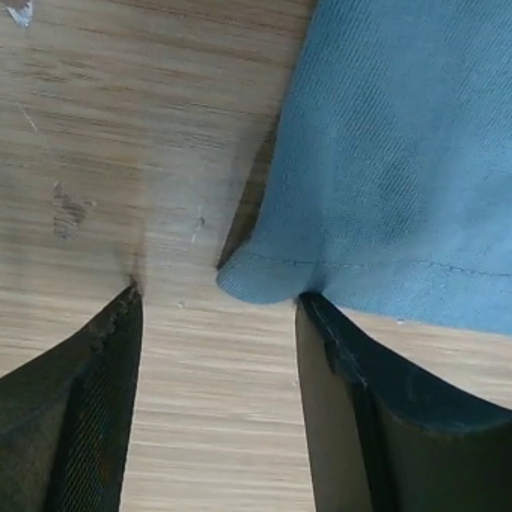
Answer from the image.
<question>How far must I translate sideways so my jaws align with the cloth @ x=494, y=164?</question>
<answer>Right: 2.2 inches</answer>
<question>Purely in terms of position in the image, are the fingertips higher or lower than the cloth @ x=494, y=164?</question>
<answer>Lower</answer>
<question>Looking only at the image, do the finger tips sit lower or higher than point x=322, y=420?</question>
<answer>Higher</answer>
